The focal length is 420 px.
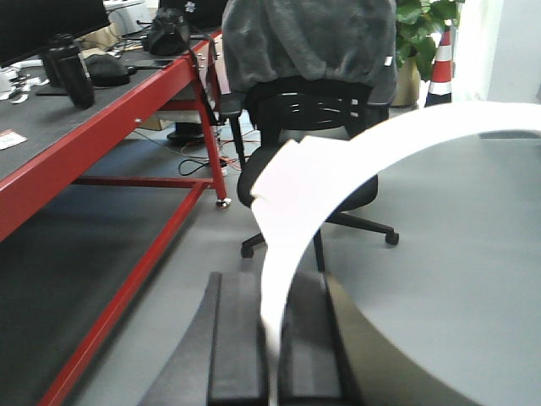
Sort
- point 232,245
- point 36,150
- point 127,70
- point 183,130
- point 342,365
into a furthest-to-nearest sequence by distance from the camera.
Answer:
1. point 183,130
2. point 232,245
3. point 127,70
4. point 36,150
5. point 342,365

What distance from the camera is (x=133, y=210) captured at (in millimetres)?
2143

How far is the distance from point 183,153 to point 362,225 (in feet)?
4.40

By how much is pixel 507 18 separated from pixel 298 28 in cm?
100.1

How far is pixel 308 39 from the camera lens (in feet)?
4.96

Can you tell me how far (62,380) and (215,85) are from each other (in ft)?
3.99

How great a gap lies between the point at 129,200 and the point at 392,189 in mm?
1347

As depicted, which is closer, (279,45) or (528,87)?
(279,45)

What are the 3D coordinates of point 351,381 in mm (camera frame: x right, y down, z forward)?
(14, 32, 71)

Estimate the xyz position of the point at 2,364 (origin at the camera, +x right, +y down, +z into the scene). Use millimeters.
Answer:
(-915, 597, 1432)

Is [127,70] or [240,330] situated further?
[127,70]

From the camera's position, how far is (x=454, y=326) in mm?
1321

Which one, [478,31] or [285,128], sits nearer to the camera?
[285,128]

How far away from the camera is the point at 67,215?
7.234 ft

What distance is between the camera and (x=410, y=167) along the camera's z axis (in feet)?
6.93

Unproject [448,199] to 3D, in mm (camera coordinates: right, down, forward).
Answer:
(779, 44, 1846)

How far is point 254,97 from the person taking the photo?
5.297 feet

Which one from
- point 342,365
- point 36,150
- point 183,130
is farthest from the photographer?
point 183,130

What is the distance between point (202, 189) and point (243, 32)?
29.91 inches

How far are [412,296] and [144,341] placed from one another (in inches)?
36.62

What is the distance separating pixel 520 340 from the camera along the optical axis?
1247mm

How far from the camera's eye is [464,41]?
96.34 inches

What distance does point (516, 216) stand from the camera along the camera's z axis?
1697 mm
